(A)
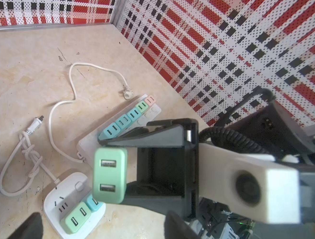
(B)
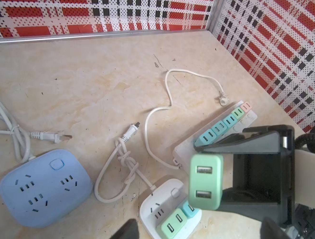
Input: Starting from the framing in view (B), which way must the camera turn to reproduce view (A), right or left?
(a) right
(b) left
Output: (a) right
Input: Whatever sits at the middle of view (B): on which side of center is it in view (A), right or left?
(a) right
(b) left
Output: (b) left
